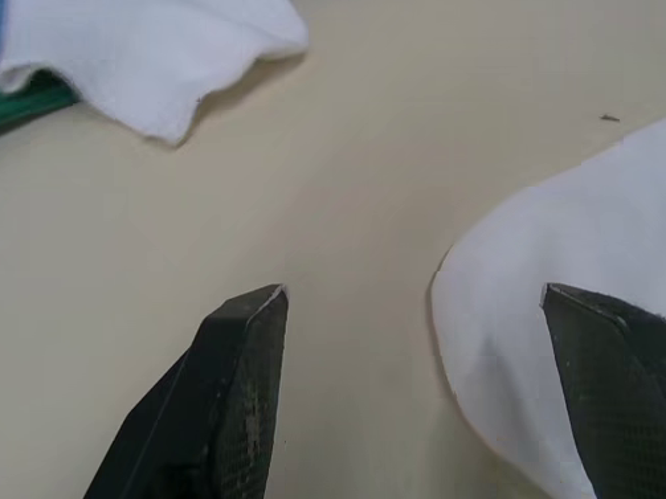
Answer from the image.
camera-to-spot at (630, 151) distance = 7 inches
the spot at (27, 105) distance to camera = 7 inches
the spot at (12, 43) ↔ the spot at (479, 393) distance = 7 inches
